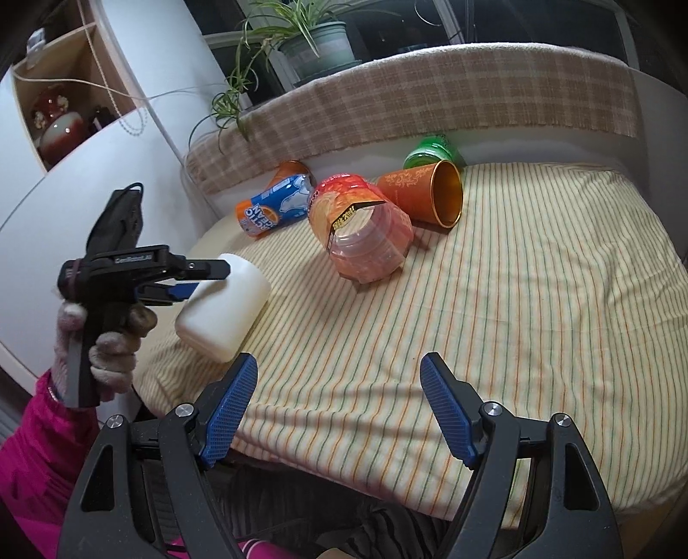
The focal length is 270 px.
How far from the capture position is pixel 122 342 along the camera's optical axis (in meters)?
0.17

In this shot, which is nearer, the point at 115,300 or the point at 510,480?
the point at 510,480

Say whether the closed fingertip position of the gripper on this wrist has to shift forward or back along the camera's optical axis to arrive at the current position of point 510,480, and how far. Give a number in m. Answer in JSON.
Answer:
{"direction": "back", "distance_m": 0.089}

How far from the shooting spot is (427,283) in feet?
0.75

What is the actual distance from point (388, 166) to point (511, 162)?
0.692ft

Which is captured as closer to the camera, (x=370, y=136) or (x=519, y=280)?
(x=519, y=280)

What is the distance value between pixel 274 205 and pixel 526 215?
0.35 metres

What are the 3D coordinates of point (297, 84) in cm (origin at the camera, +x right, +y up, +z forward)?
(-8.5, 41.5, 42.4)

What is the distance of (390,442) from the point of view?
0.486 ft

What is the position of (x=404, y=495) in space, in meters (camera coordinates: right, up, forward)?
(0.041, -0.128, 0.121)

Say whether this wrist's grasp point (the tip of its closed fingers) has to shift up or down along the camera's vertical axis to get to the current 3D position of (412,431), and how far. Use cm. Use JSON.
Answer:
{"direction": "down", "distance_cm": 5.7}

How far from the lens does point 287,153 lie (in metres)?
0.46

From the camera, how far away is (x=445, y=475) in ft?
0.39

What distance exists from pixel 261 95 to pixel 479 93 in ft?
3.18

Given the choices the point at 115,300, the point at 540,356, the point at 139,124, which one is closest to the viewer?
the point at 540,356

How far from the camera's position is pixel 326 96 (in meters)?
0.34

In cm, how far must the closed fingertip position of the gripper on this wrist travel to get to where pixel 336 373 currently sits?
8.1

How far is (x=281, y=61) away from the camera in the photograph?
0.83 metres

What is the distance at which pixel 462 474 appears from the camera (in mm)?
114

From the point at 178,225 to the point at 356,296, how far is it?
0.55m

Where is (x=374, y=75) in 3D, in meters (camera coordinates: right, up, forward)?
(0.052, 0.307, 0.295)

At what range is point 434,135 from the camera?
0.34 m

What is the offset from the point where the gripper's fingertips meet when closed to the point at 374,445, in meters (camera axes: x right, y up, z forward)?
(0.022, -0.068, 0.021)

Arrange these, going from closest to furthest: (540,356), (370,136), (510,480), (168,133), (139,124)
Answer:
(510,480) < (540,356) < (370,136) < (139,124) < (168,133)

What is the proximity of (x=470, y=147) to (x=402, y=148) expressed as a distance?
0.11m

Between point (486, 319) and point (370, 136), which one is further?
point (370, 136)

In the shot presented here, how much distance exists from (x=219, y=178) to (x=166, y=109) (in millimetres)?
273
